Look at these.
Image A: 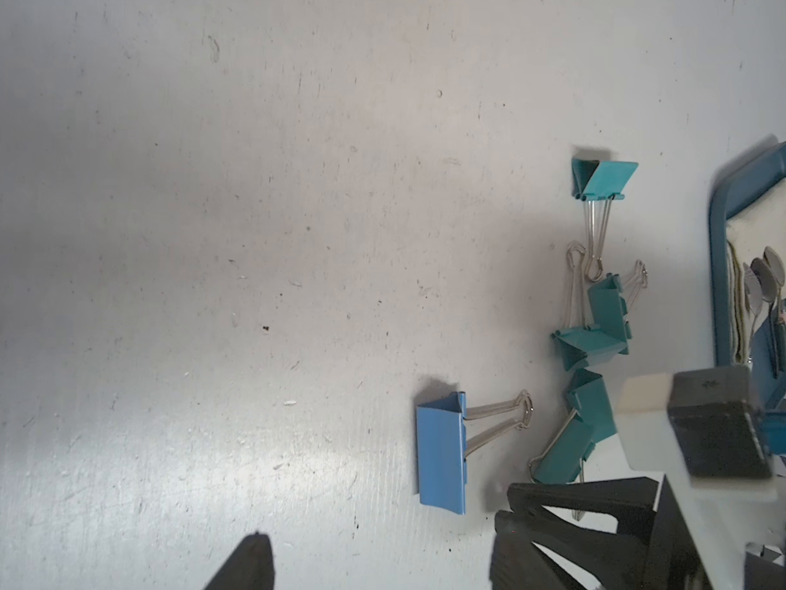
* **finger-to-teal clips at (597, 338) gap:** 10.6 inches.
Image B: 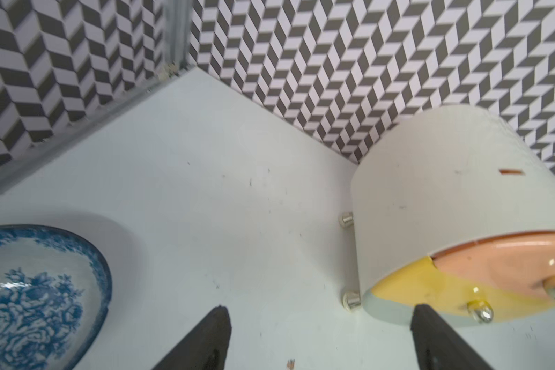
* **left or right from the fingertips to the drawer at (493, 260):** Right.
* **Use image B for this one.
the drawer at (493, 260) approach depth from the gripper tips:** 3.0 inches.
